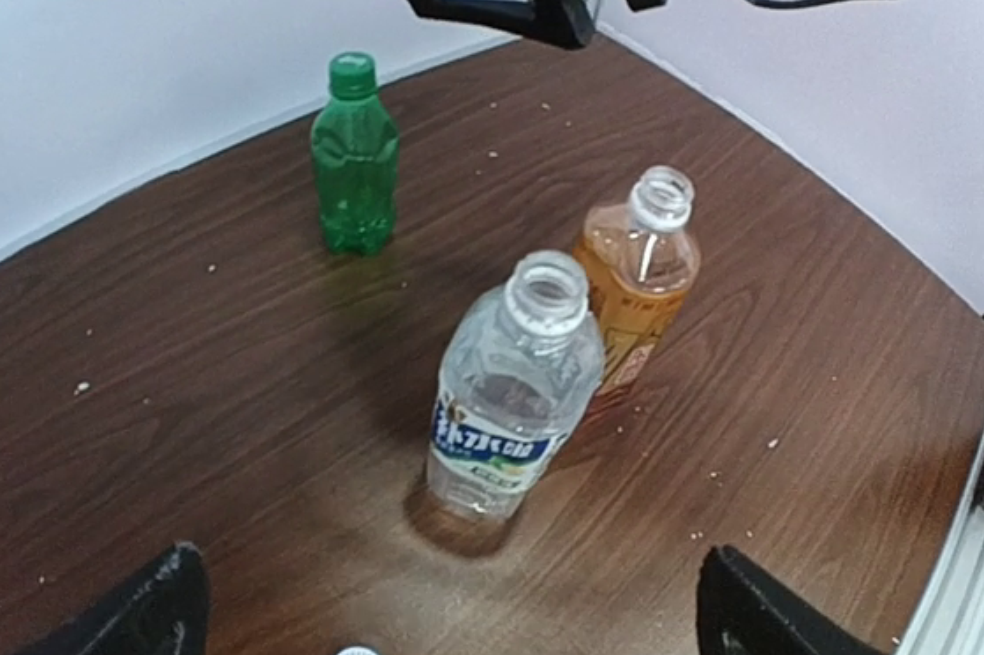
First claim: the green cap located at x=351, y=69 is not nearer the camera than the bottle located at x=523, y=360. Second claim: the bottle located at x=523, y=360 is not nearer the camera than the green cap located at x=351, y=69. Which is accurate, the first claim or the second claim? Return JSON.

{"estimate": "the first claim"}

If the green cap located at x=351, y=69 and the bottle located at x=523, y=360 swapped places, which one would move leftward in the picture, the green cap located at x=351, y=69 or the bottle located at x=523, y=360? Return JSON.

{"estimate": "the bottle"}

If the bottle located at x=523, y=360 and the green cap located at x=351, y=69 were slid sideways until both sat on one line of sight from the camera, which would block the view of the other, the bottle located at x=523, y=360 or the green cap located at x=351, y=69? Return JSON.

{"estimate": "the bottle"}

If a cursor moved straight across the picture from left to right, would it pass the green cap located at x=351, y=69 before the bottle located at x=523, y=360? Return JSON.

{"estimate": "yes"}

